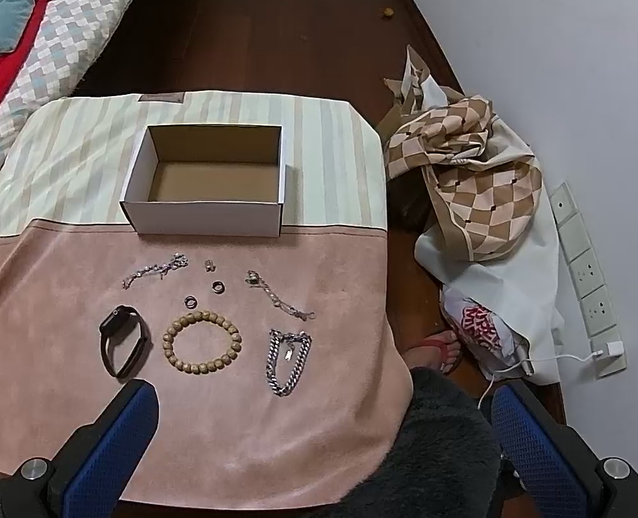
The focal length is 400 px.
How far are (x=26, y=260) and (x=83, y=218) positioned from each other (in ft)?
0.311

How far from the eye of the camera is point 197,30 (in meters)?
1.384

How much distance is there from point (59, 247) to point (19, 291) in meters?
0.079

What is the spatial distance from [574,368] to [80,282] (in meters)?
0.953

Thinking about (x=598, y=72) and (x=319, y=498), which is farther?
(x=598, y=72)

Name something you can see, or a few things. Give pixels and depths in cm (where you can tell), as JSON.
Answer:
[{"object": "black band", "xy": [124, 339]}, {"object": "heavy silver chain", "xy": [288, 360]}, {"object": "wooden bead bracelet", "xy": [201, 343]}, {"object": "open white cardboard box", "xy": [205, 217], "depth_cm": 42.6}]

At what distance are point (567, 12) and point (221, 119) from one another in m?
0.817

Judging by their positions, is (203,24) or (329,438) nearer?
(329,438)

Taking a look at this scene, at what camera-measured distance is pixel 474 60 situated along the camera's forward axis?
1137 millimetres

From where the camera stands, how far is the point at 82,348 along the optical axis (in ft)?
1.239

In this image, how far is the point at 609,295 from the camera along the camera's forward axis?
25.55 inches

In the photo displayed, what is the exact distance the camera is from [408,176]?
0.918 meters

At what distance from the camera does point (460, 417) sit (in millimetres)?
370

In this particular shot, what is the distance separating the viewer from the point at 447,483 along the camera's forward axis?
0.997ft

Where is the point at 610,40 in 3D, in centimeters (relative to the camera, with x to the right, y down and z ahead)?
(59.2, -45.2, 55.7)

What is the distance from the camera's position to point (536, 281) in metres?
0.770

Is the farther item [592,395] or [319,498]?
[592,395]

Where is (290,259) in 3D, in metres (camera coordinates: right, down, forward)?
(-0.032, 0.001, 0.459)
